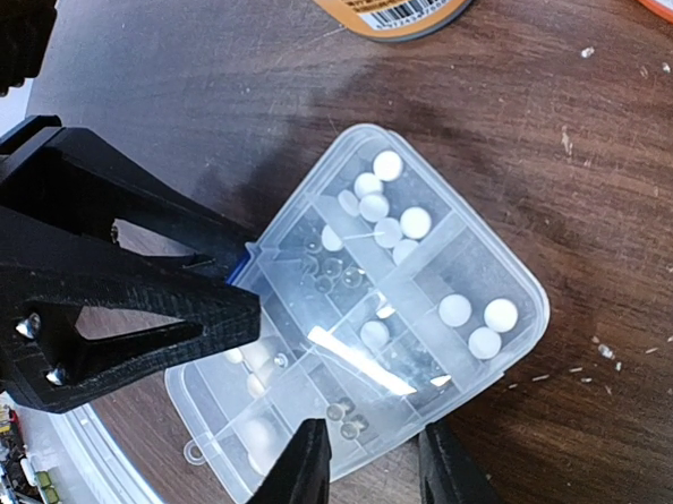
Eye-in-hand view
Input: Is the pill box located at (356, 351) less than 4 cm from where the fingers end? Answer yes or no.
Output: yes
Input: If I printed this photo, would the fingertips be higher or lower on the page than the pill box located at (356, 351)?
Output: lower
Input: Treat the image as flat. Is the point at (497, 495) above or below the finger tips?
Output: below
